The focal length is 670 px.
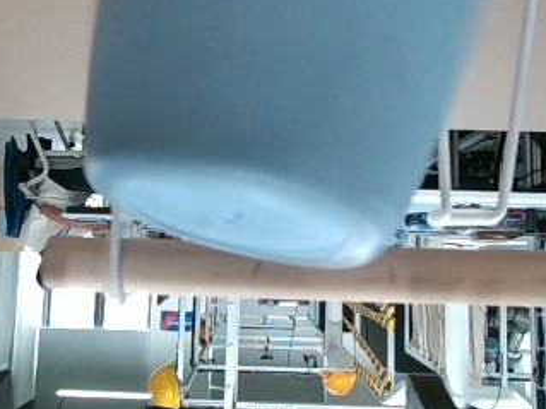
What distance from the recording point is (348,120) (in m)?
0.10

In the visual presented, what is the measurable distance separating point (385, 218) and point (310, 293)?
0.174 ft

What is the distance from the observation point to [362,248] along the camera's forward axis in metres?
0.11

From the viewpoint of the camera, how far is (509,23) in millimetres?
467

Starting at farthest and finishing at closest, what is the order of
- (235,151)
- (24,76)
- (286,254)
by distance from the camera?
(24,76)
(286,254)
(235,151)

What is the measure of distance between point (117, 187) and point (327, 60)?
0.04 m

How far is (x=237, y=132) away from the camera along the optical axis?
95 millimetres

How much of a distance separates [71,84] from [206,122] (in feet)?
2.02

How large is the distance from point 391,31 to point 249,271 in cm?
7.4

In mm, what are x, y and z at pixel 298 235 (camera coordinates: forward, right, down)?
(111, 4, 5)

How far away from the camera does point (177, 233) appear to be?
0.411ft

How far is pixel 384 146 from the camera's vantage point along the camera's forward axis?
105mm

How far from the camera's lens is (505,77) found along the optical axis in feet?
2.01

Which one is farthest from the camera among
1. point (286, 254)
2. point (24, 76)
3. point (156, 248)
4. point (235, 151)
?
point (24, 76)

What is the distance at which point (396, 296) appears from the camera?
0.16 meters

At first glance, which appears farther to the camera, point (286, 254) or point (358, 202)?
point (286, 254)

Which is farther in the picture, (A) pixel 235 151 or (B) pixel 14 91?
(B) pixel 14 91

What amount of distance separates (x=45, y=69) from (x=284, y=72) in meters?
0.57

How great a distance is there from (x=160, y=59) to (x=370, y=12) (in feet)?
0.11

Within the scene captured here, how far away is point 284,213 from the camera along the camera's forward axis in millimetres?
104

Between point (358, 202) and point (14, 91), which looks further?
point (14, 91)

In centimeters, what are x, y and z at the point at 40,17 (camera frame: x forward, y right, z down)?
(47.2, -17.1, -13.7)

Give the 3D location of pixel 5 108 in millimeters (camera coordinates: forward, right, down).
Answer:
(789, -325, -117)
